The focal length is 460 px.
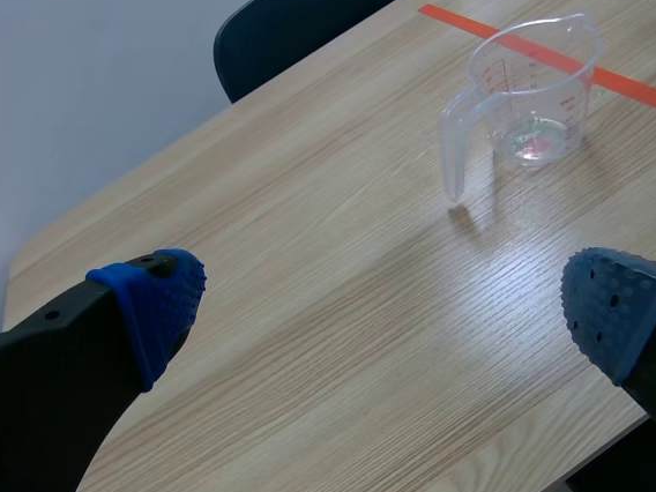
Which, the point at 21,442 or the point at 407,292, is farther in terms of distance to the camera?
the point at 407,292

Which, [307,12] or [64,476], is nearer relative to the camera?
[64,476]

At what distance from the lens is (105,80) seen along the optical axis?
31.59 inches

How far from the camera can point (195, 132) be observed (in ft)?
2.114

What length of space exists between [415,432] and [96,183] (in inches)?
26.50

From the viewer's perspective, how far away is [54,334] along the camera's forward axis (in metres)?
0.072

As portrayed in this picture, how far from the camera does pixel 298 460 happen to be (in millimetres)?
300

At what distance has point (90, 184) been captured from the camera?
2.433ft

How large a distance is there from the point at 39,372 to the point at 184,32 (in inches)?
42.53

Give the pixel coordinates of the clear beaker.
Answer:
(537, 92)

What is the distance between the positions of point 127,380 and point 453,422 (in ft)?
0.770

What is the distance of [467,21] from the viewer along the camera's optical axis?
55.4 centimetres

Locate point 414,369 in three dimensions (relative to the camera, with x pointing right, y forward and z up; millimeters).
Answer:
(59, 308, -84)

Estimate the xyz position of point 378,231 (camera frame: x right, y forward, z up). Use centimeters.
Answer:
(4.4, 39.8, 1.3)

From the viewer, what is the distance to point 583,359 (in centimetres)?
26.8

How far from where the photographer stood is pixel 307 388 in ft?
1.083

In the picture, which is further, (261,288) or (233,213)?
(233,213)
